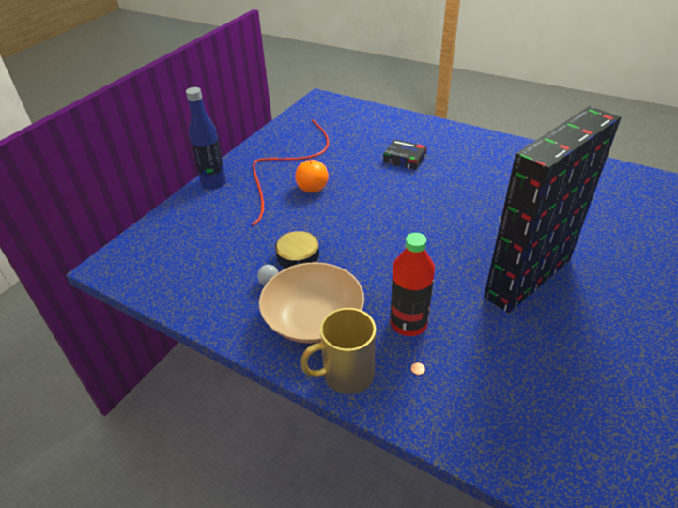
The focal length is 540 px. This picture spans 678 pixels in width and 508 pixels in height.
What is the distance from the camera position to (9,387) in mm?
1655

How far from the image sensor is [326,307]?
3.179ft

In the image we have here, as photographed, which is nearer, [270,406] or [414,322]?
[414,322]

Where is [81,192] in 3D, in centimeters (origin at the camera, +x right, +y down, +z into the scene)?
(-60.2, -14.2, 125.0)

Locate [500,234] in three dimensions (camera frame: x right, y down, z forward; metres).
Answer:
(0.259, -0.032, 0.877)

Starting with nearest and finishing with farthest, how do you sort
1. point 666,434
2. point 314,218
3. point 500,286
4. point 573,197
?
point 666,434
point 573,197
point 500,286
point 314,218

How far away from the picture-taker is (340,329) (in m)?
0.851

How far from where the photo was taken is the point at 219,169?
123.6 centimetres

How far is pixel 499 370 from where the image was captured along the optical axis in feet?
2.837

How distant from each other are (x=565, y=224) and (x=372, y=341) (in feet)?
1.318

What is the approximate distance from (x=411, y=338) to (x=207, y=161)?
0.618 metres

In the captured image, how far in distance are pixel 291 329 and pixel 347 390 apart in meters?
0.160

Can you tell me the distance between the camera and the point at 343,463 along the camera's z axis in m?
1.448

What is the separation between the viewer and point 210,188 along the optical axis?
1.256 meters

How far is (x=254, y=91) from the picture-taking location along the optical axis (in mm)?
1691

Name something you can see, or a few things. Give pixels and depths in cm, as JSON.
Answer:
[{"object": "box", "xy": [405, 154], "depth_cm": 129.1}, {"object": "bottle", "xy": [205, 143], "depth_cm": 117.7}, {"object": "bowl", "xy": [307, 299], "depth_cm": 98.5}]

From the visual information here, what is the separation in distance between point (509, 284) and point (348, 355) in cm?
32.1
